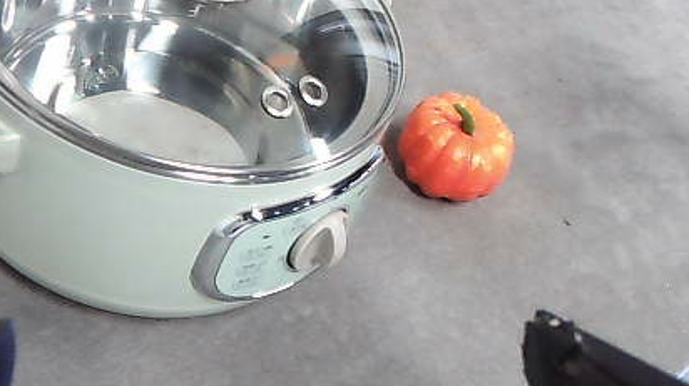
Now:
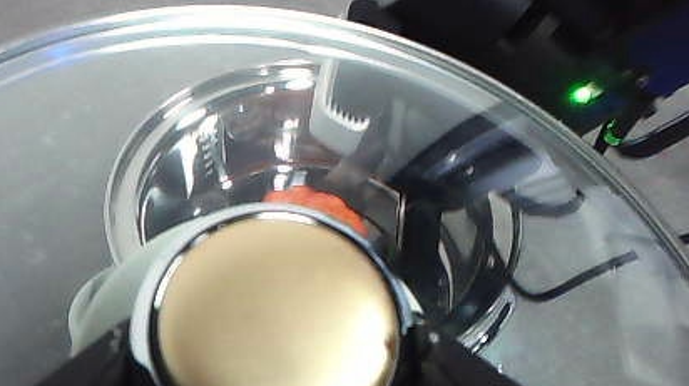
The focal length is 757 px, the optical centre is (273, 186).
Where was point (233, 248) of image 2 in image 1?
moved
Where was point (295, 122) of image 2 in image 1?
out of view
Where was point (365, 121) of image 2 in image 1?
out of view
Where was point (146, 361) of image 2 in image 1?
moved
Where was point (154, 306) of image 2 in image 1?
moved
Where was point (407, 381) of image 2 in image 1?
on the gripper
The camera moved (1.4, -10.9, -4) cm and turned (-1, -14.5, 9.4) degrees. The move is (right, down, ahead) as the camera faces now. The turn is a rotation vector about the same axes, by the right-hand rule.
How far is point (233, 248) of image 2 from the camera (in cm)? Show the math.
Same point in image 1: it moved, so can't triangulate
Depth by eye: about 12.2 cm
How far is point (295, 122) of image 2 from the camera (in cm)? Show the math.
Same point in image 1: out of view, so can't triangulate
Depth by eye: about 23.0 cm
